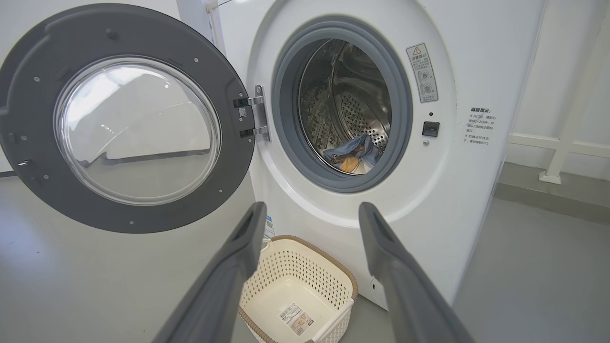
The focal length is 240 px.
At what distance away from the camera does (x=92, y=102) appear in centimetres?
37.6

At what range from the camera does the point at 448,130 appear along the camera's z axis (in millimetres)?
318

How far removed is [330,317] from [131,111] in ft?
1.930

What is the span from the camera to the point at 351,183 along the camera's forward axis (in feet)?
1.559

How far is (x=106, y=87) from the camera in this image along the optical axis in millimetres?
382

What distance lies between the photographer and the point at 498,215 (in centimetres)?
81.0

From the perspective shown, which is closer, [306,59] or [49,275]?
[306,59]

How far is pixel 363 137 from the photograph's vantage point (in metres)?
0.600

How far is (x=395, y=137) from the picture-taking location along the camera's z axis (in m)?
0.375

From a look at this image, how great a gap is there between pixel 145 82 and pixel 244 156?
0.247 m

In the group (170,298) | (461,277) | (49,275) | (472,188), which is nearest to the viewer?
(472,188)

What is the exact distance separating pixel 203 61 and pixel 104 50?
0.159 m

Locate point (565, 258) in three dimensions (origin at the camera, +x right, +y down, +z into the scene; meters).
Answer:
(0.732, 0.254, 0.619)

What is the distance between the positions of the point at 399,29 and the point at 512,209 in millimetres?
883

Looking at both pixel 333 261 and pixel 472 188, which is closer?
pixel 472 188

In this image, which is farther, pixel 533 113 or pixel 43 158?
pixel 533 113

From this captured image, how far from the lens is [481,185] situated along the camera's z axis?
0.304 m

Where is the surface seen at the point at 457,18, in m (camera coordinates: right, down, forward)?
(0.173, -0.170, 0.260)

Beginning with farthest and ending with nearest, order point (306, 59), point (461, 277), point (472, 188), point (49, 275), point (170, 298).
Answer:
point (49, 275) → point (170, 298) → point (306, 59) → point (461, 277) → point (472, 188)

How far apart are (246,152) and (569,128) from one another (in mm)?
1038

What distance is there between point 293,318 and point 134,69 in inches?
23.78

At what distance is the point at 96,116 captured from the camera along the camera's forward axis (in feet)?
1.248

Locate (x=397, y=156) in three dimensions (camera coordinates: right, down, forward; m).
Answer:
(0.152, -0.021, 0.386)
